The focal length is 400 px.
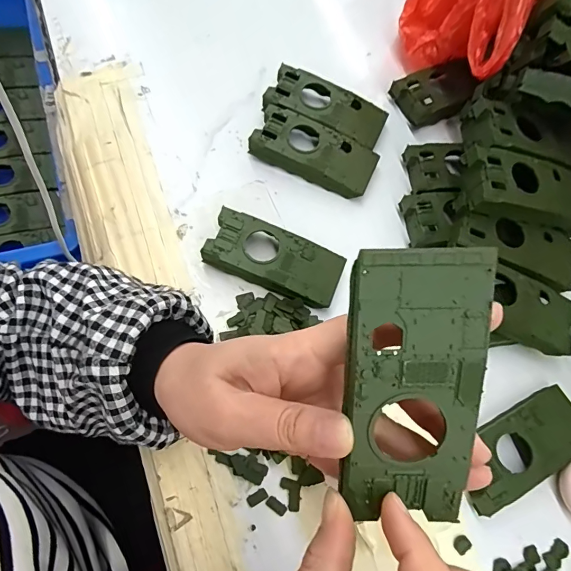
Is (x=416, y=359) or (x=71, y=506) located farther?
(x=71, y=506)

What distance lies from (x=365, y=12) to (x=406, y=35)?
0.311m

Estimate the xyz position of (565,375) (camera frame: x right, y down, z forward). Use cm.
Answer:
(20.7, 7.1, 31.6)

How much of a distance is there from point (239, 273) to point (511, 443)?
0.739 ft

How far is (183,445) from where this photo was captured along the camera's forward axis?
0.859ft

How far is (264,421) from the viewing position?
0.518 feet

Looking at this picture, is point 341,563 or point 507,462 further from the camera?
point 507,462

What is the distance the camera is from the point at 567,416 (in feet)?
0.977

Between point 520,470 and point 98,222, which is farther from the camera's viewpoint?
point 98,222

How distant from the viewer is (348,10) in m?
0.666

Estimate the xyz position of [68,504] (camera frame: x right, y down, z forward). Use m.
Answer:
(-0.189, 0.190, 0.310)

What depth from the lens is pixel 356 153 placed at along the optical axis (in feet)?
1.215

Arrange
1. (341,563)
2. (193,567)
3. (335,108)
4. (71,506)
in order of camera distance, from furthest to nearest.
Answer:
(335,108) > (71,506) > (193,567) > (341,563)

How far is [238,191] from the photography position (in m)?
0.356

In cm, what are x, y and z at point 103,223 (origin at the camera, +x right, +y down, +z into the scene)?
(-14.7, -4.6, 32.0)

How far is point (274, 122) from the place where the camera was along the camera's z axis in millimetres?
364

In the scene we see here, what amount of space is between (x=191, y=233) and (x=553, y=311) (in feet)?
0.921

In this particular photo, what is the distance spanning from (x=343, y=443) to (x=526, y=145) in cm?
29.7

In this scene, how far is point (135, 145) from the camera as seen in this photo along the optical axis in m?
0.359

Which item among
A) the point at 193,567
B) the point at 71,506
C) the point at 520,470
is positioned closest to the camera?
the point at 193,567

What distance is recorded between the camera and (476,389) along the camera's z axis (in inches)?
5.71

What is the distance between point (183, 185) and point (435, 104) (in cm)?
22.9

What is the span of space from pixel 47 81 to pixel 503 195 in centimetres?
43.5
